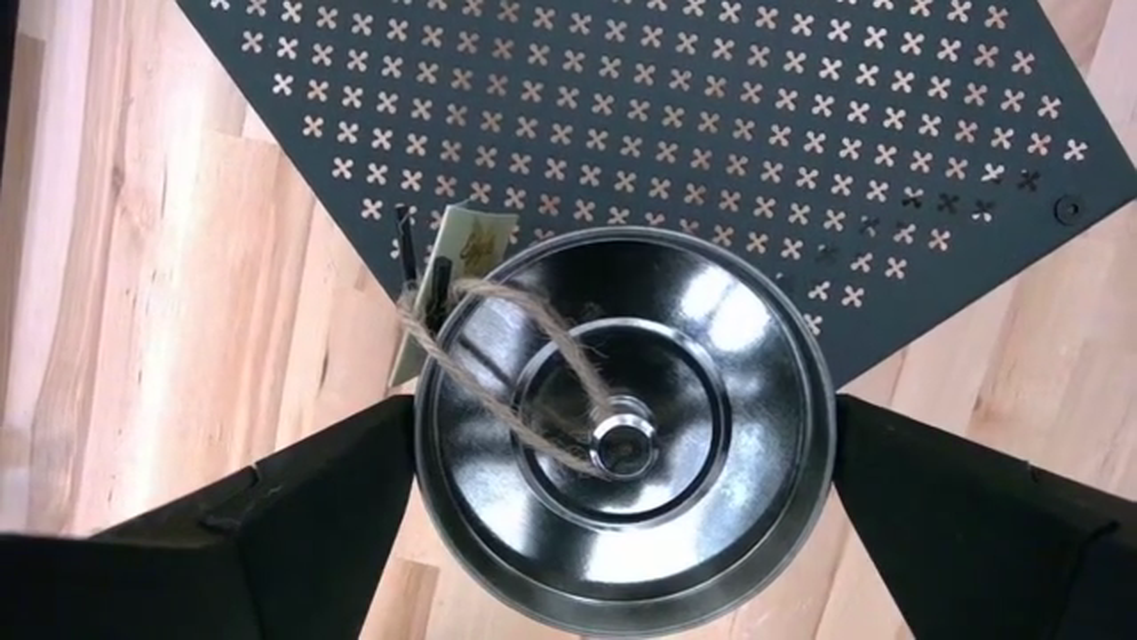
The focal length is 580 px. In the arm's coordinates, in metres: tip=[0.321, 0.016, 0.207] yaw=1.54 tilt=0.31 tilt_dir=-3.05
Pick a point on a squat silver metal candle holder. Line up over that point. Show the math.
Squat silver metal candle holder: at (620, 427)
Going straight down, the gripper lands at: (626, 426)
Error right in the picture ≈ -0.002 m
Error up in the picture ≈ 0.003 m
Picture right, in the arm's axes = (cos(yaw), sin(yaw)) = (cos(1.54), sin(1.54)) = (0.031, 1.000)
Picture up, in the arm's axes = (-sin(yaw), cos(yaw)) = (-1.000, 0.031)
Move = error right · picture right + error up · picture up = -0.002 · (0.031, 1.000) + 0.003 · (-1.000, 0.031) = (-0.003, -0.002) m
New position = tip + move = (0.321, 0.016) + (-0.003, -0.002) = (0.318, 0.014) m
Distance to move = √((-0.003)² + (-0.002)²) = 0.004 m
Lined up before moving (within 0.02 m)? 0.004 < 0.02, so yes
